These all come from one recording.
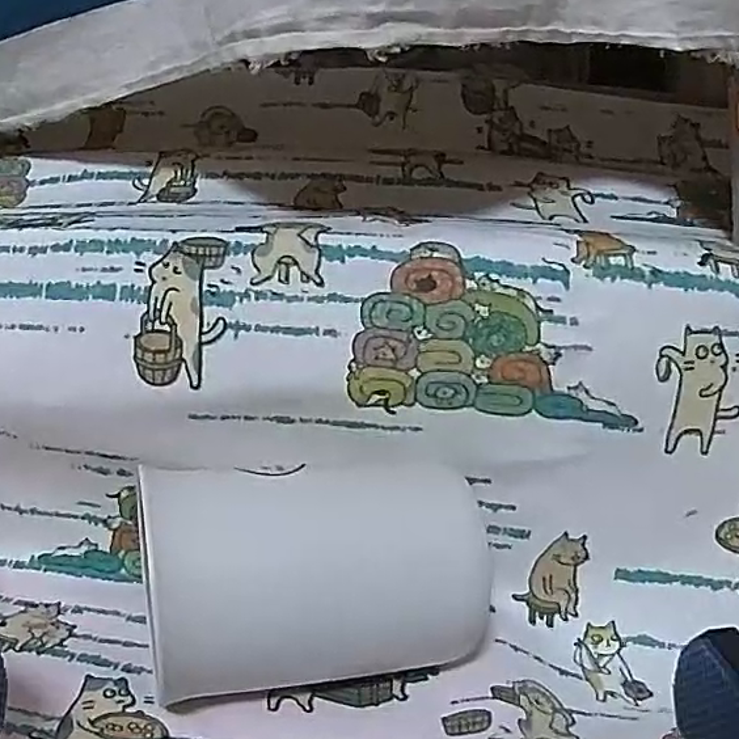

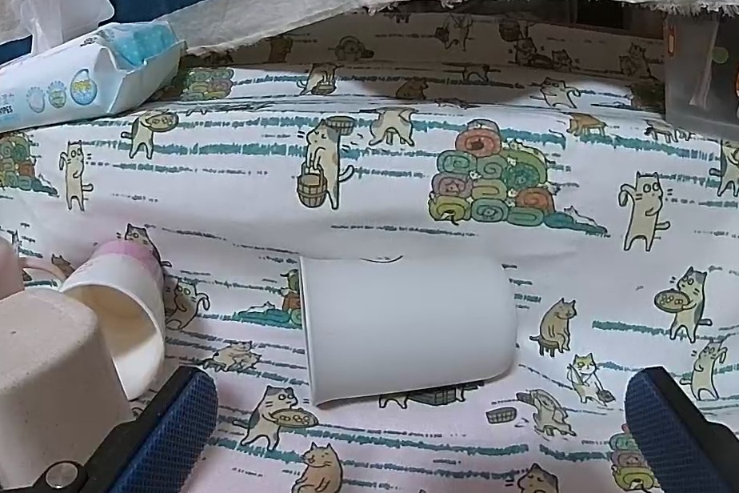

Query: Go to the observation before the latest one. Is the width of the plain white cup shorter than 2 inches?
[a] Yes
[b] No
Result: b
